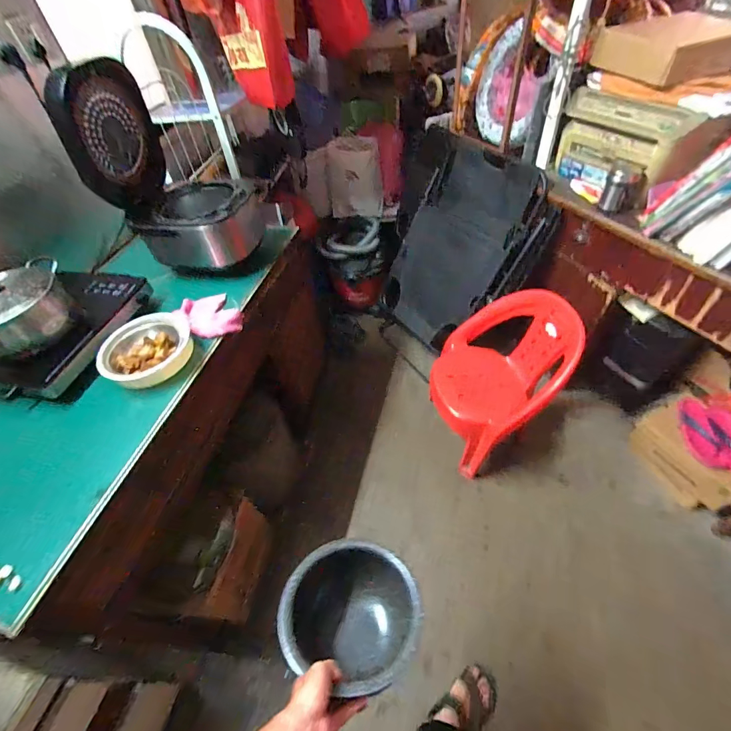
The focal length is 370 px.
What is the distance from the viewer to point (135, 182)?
112.4 centimetres

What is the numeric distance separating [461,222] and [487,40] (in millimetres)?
897

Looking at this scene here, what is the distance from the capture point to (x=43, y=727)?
72.1 centimetres

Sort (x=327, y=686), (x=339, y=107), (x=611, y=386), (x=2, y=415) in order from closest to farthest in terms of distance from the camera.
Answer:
1. (x=327, y=686)
2. (x=2, y=415)
3. (x=611, y=386)
4. (x=339, y=107)

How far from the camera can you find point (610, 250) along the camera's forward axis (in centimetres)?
128.9

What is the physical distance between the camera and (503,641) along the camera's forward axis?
4.037 feet

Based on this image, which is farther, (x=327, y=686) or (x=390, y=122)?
(x=390, y=122)

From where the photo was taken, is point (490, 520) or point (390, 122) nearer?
point (490, 520)

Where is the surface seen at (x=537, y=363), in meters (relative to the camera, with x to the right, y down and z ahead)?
(0.625, -0.008, 1.358)

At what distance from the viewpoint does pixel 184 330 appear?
3.088ft

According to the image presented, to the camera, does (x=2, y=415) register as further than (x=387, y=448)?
No

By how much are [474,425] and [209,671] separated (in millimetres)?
1194

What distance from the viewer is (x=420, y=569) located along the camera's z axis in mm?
1351

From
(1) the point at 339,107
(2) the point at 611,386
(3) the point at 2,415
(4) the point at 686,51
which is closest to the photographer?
(3) the point at 2,415

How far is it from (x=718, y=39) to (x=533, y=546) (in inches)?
65.83

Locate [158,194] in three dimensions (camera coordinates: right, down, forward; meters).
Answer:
(-0.670, -0.554, 1.207)

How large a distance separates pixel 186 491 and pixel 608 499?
1.635 m

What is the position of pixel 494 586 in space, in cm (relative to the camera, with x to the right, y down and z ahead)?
(45.1, 77.3, 131.0)

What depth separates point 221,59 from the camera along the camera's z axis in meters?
1.394

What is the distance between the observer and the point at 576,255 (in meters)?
1.394

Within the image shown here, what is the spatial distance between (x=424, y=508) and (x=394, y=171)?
6.232ft

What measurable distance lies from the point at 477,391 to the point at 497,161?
905mm

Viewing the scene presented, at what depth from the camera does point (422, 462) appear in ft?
5.154
